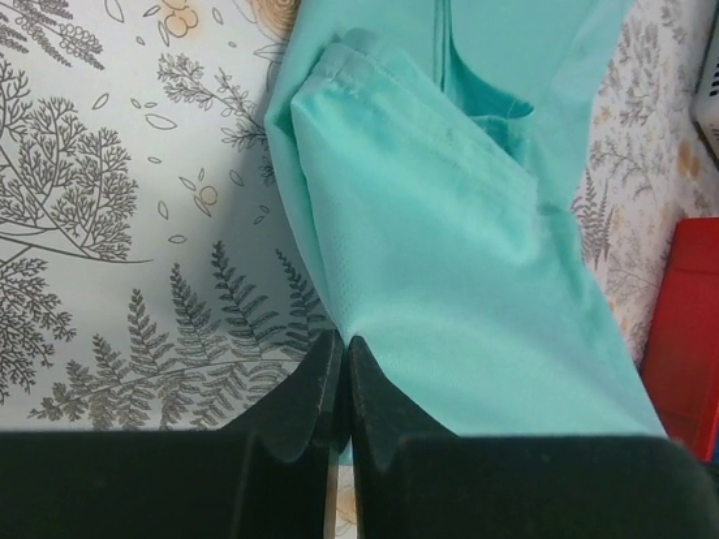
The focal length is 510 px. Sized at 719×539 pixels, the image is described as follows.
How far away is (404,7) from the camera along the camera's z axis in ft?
0.83

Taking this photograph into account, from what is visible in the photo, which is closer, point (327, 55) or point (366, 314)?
point (366, 314)

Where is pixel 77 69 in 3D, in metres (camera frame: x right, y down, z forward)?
(-0.093, -0.066, 0.166)

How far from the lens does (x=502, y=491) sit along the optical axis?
0.03m

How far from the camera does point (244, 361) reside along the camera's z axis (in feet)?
0.72

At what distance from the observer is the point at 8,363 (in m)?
0.16

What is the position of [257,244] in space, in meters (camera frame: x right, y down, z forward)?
(-0.044, -0.011, 0.218)

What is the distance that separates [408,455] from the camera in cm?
3.4

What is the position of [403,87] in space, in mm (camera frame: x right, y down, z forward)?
(20, -82, 233)

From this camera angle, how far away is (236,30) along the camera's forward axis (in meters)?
0.20

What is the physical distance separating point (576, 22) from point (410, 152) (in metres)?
0.19

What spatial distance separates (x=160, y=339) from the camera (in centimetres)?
19.4

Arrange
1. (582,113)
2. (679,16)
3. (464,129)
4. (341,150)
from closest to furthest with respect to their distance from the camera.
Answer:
(341,150) → (464,129) → (582,113) → (679,16)

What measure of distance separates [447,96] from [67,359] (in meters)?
0.22

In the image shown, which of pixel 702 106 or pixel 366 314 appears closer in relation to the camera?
pixel 366 314

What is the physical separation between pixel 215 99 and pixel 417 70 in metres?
0.10

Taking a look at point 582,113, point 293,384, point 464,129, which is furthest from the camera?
point 582,113

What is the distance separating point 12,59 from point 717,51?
622 mm

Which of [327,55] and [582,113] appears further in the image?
[582,113]

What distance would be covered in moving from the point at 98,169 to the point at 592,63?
1.120 feet

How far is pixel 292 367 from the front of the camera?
237mm

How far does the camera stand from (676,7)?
486mm

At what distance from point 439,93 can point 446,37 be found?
0.145ft
